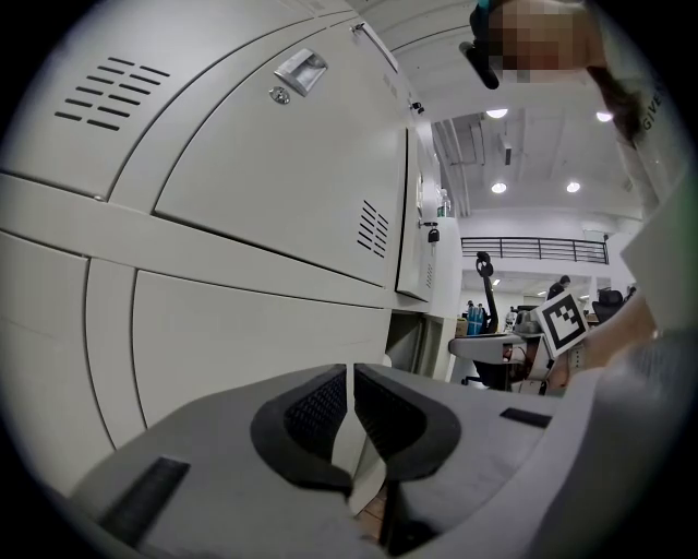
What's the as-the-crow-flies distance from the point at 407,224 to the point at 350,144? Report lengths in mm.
168 millimeters
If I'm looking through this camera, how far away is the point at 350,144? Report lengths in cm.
17.3 centimeters
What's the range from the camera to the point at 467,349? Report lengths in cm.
18.7 centimeters
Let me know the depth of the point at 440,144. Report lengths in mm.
3296 millimeters
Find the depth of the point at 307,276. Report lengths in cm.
14.0 centimeters
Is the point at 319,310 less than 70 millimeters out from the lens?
no
